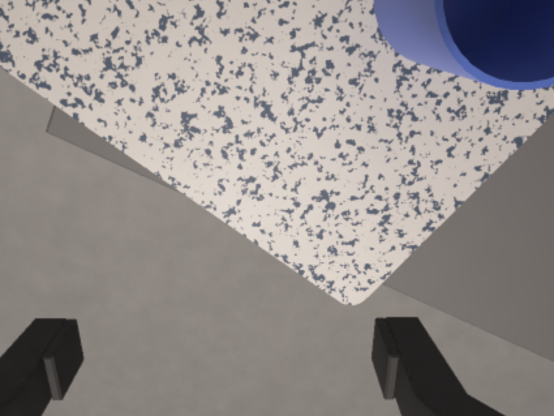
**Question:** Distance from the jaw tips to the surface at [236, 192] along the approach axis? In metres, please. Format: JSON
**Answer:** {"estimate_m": 0.192}

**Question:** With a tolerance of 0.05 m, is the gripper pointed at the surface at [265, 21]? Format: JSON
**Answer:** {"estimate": false}

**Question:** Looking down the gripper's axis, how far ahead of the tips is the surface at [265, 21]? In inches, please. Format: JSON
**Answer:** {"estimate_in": 7.5}

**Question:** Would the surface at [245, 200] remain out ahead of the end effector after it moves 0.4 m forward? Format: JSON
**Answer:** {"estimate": false}

